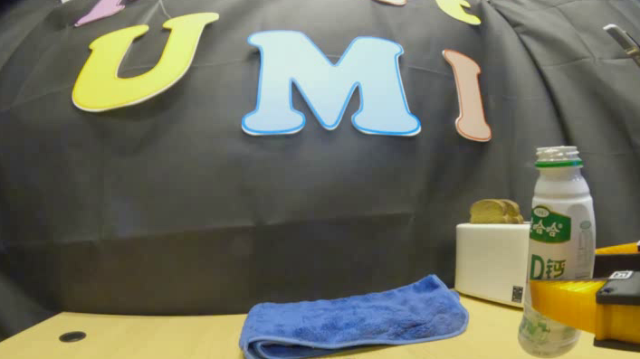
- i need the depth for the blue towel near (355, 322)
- 14.0 in
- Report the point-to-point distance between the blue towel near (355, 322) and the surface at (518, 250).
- 12.0 in
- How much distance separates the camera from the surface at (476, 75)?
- 28.1 in
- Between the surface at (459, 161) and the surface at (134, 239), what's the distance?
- 28.8 in
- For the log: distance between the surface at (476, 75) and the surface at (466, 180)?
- 14.8 in
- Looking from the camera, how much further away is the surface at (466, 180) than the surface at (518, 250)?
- 9.5 in
